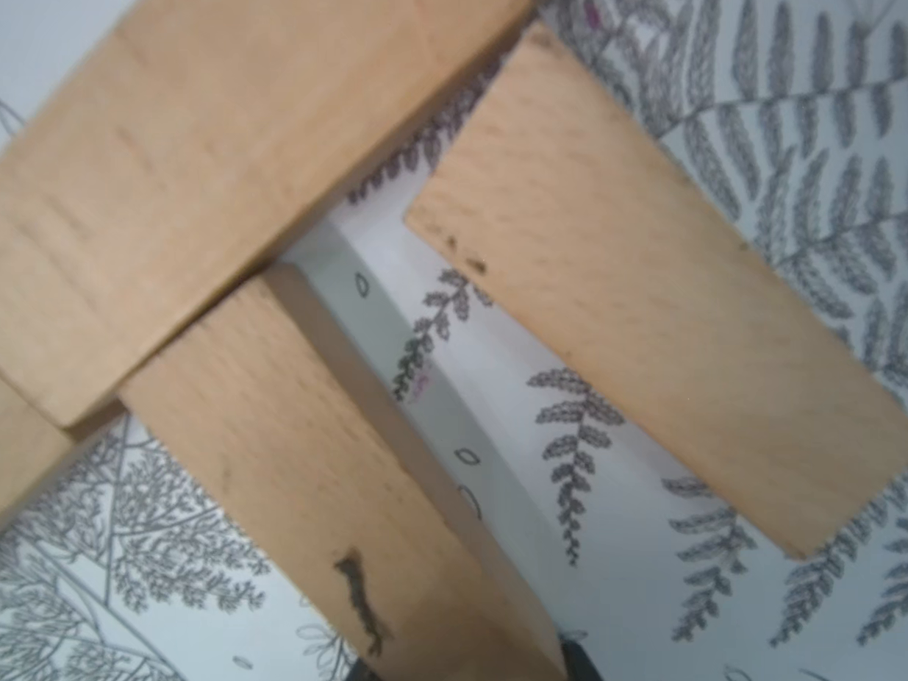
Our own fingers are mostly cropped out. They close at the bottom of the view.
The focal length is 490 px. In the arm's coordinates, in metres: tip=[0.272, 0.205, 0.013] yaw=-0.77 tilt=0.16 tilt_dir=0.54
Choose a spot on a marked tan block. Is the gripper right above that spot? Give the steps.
Marked tan block: at (331, 496)
Where the gripper would land: (468, 670)
Offset right in the image ~ -0.021 m
Offset up in the image ~ 0.043 m
Image right, in the arm's axes = (cos(yaw), sin(yaw)) = (cos(-0.77), sin(-0.77)) = (0.718, -0.696)
Image up, in the arm's axes = (-sin(yaw), cos(yaw)) = (0.696, 0.718)
Move = offset right * image right + offset up * image up = -0.021 * (0.718, -0.696) + 0.043 * (0.696, 0.718) = (0.015, 0.045) m
Target = tip + move = (0.272, 0.205) + (0.015, 0.045) = (0.287, 0.250) m
Length of the move = sqrt(0.015**2 + 0.045**2) = 0.047 m
Lined up (within 0.02 m)? 0.047 >= 0.02, so no
